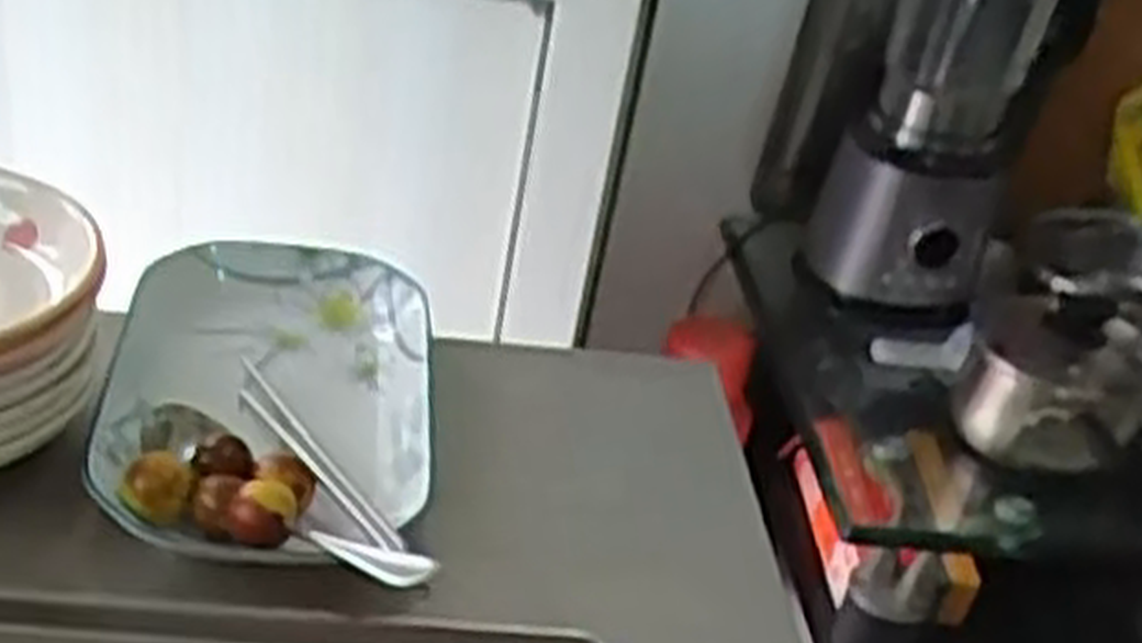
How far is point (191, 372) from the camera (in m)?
0.795
